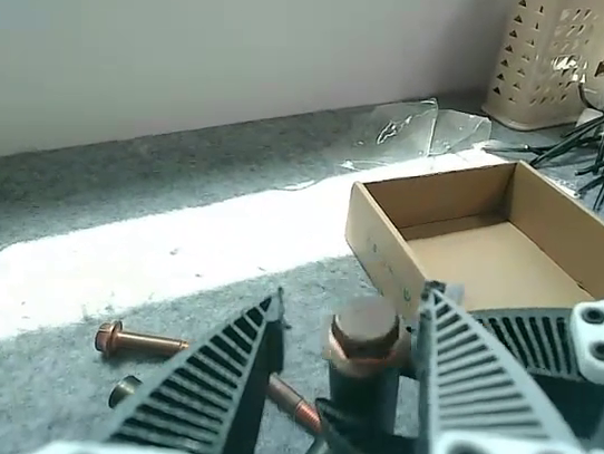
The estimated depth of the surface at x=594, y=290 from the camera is 35 cm.
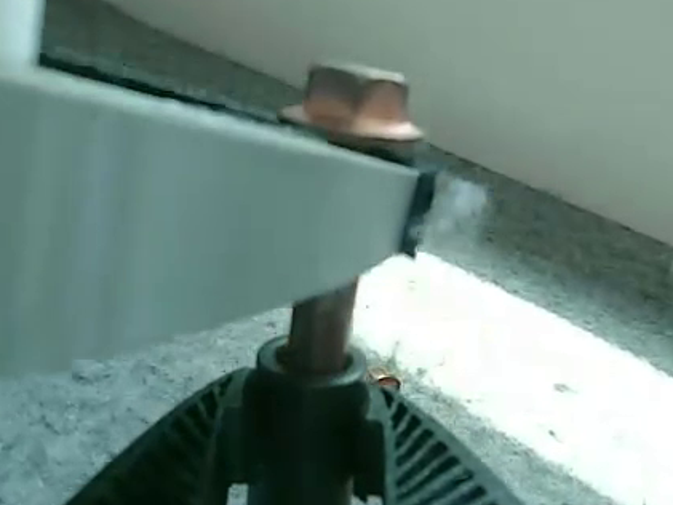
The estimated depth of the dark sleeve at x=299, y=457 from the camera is 11 cm.
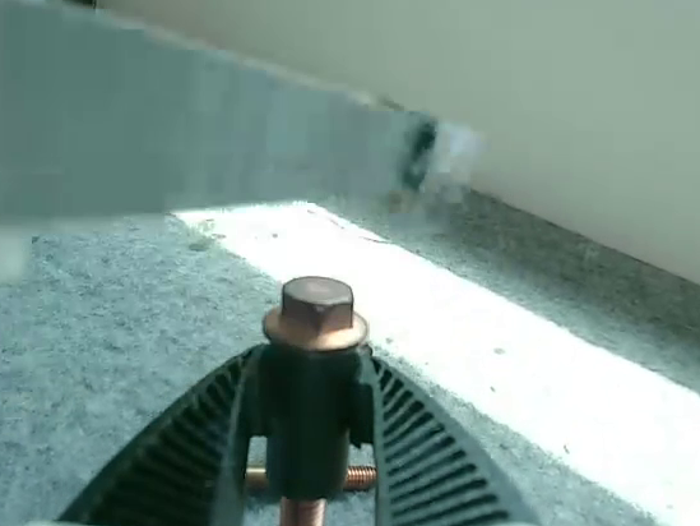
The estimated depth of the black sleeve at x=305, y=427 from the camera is 12 cm.
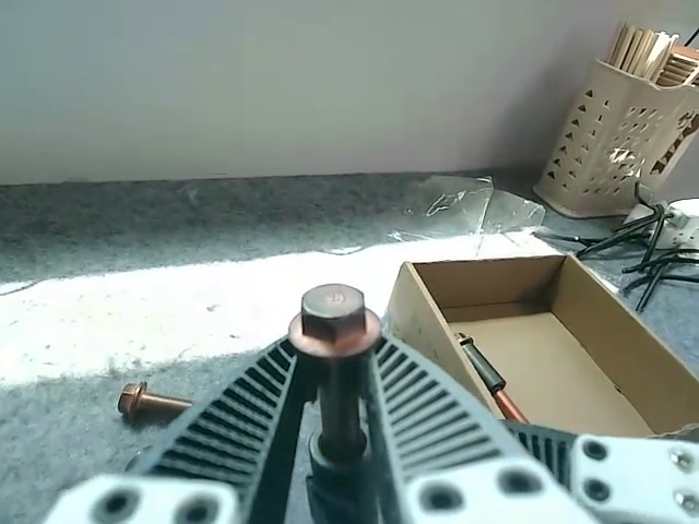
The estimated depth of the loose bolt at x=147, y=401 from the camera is 26 cm.
